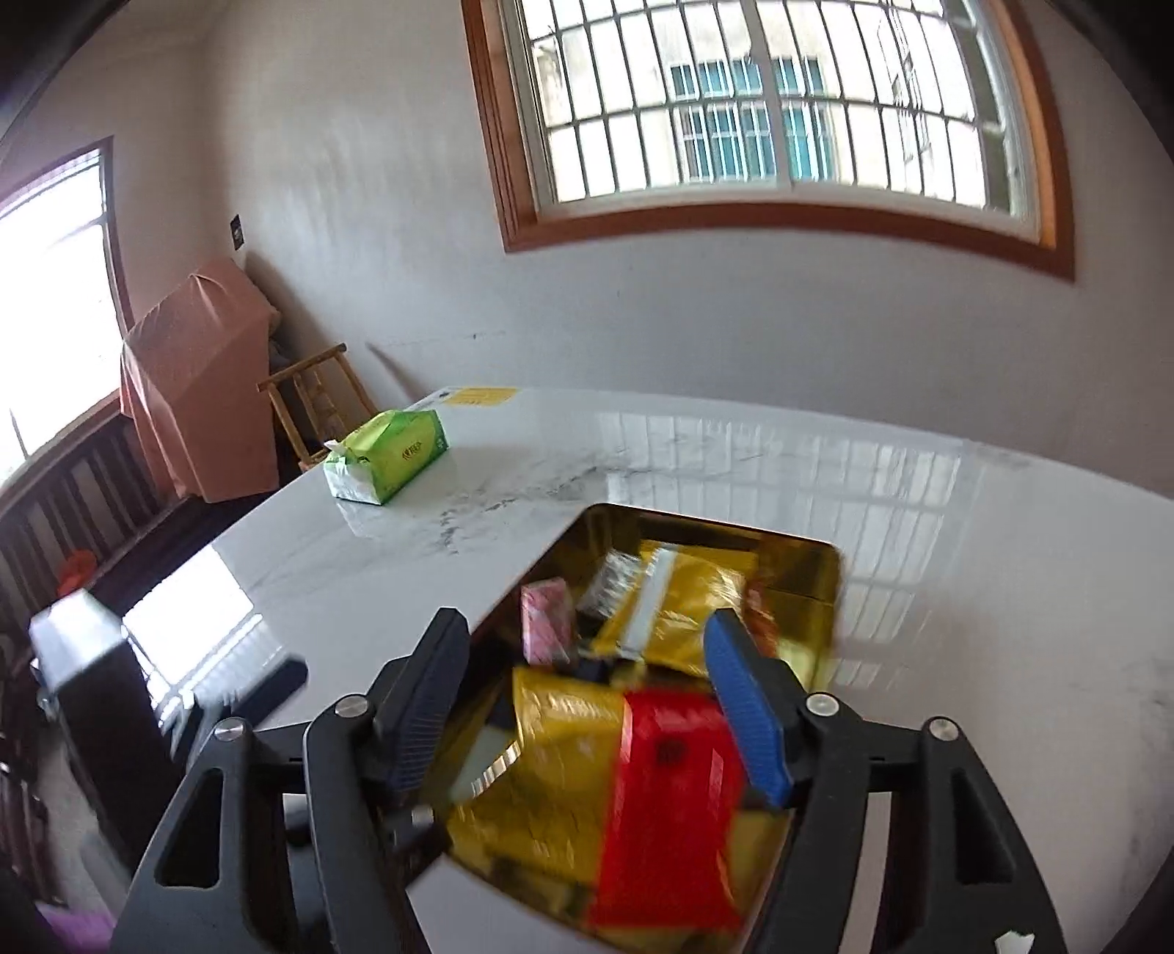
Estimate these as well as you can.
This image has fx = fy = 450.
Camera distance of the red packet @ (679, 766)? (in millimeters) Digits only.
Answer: 157
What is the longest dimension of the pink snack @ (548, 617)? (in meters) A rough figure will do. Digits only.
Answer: 0.04
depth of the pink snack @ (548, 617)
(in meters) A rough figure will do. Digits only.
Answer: 0.22
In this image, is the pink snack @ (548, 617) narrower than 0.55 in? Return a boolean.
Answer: False
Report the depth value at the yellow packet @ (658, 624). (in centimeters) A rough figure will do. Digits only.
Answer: 22
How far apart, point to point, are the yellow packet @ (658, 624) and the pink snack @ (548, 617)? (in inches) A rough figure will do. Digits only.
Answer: 2
